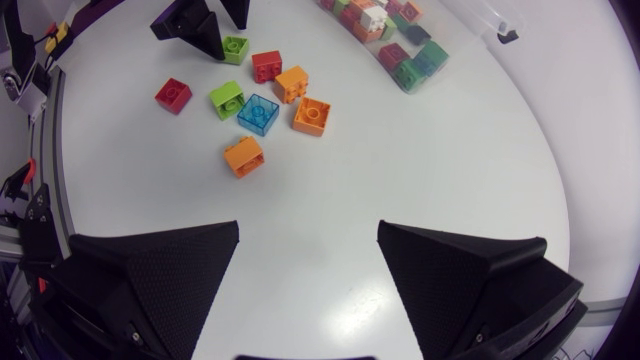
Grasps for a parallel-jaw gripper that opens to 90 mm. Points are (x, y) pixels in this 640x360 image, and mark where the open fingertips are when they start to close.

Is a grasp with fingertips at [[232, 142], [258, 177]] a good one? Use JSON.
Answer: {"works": true}

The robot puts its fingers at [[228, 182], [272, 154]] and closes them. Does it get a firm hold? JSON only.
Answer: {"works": true}

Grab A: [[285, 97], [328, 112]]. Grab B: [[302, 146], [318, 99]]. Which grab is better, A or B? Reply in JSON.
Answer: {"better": "B", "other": "blocked"}

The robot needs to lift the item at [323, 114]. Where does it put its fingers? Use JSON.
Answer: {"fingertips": [[284, 124], [335, 124]]}

